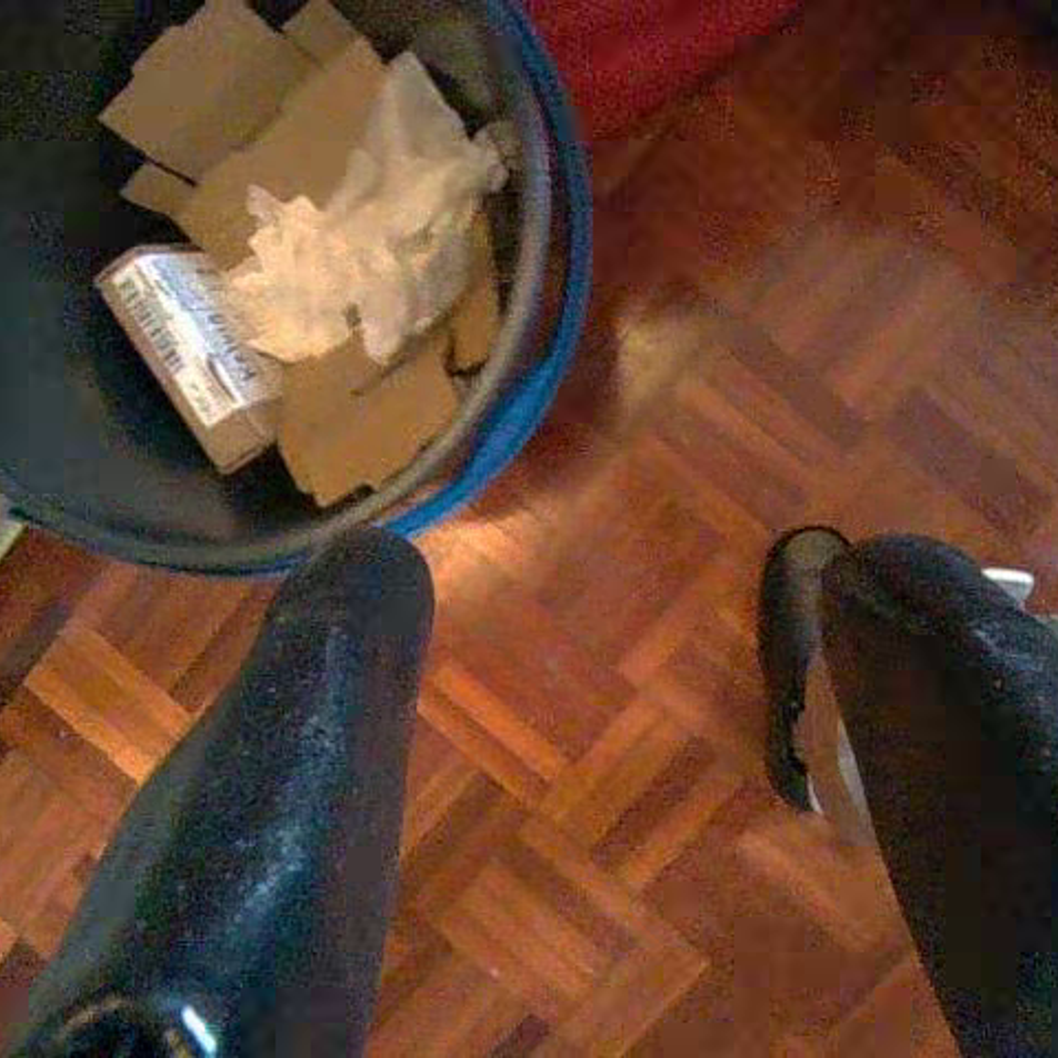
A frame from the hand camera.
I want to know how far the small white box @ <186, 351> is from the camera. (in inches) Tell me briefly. The range from the camera to the small white box @ <186, 351> is 18.2in.
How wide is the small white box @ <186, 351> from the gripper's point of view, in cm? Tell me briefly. To fit around the small white box @ <186, 351>, the fingers should spread 5.1cm.
